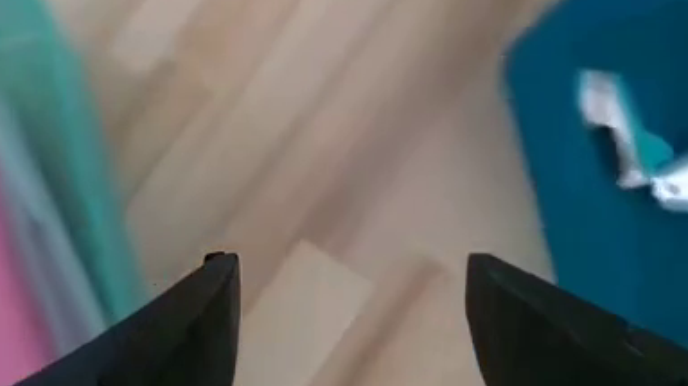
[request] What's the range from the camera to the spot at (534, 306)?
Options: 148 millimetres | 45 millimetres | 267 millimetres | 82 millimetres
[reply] 82 millimetres
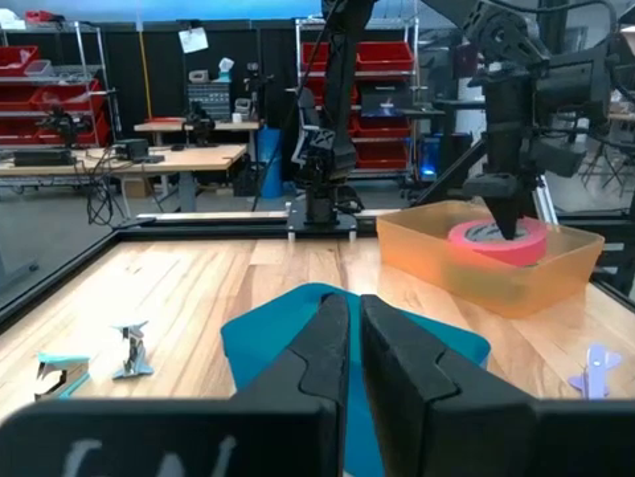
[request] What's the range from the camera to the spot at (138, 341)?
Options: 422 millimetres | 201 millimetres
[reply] 422 millimetres
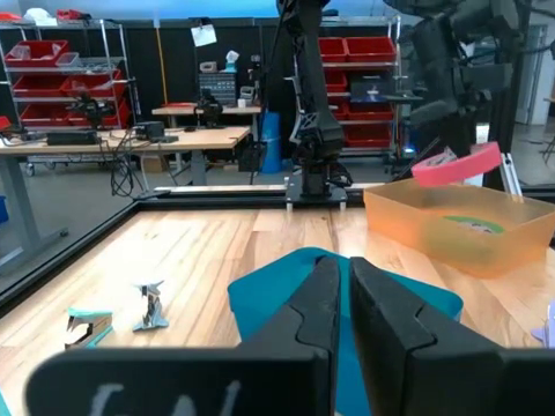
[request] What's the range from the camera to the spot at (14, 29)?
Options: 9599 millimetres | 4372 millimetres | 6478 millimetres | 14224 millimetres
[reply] 4372 millimetres
